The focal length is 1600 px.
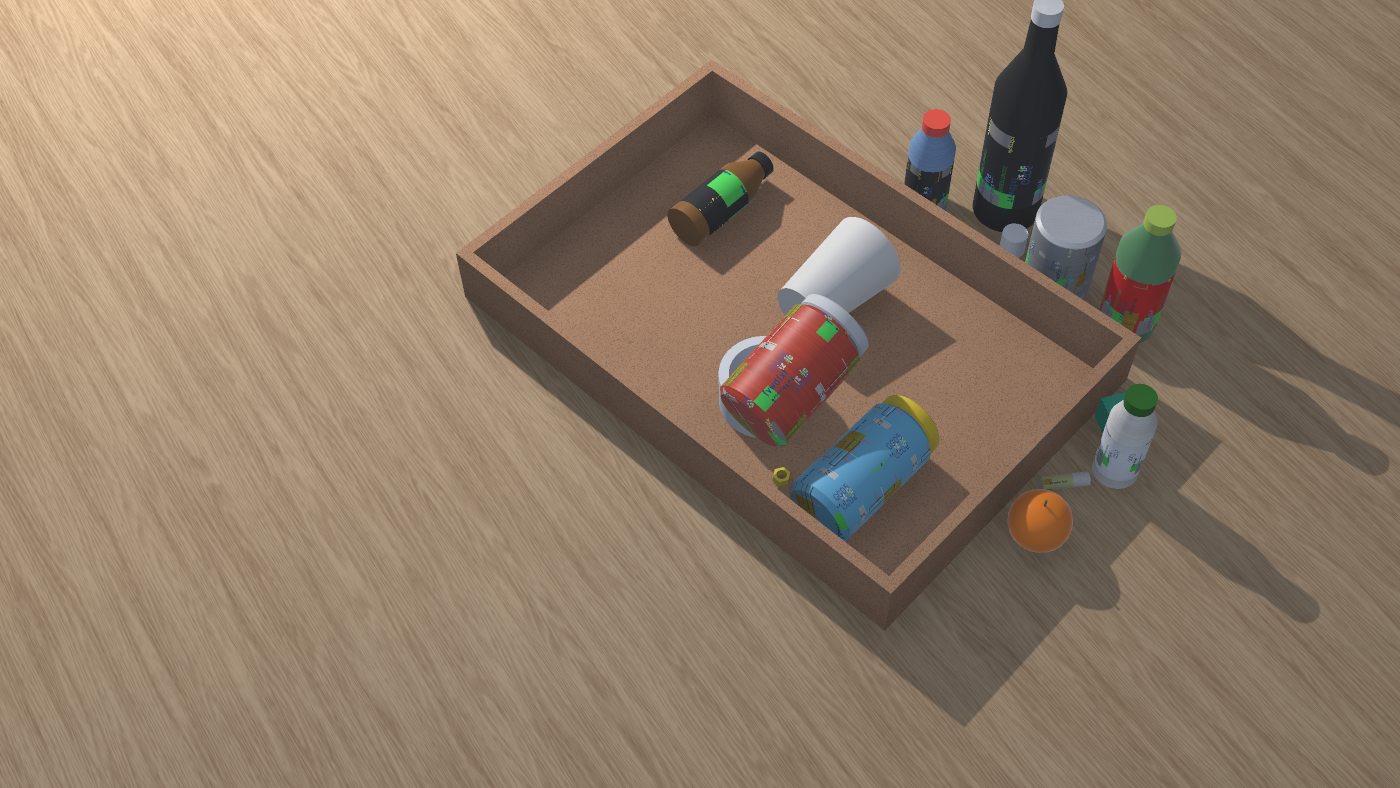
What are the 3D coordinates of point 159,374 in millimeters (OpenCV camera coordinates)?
(-580, -21, 1715)

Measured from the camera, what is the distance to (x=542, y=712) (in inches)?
58.49

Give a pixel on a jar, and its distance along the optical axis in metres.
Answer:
(866, 465), 1.544 metres

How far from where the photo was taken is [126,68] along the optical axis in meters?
1.99

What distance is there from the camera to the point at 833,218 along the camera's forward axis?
1823mm

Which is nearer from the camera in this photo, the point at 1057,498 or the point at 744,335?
the point at 1057,498

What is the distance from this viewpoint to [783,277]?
5.823ft

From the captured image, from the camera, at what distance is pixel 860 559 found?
148.8 centimetres

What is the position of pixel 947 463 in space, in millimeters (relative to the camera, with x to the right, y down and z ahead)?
(253, 71, 1632)

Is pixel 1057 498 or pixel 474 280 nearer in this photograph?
pixel 1057 498

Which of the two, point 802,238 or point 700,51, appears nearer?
point 802,238

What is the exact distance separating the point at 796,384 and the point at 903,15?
0.69 meters

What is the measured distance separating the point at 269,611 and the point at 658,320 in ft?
1.67

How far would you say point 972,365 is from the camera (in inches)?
67.01

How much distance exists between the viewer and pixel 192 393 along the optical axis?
5.578 ft

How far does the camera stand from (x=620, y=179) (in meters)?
1.85

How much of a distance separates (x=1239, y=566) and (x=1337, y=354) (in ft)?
0.98

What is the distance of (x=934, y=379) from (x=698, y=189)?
1.123 feet
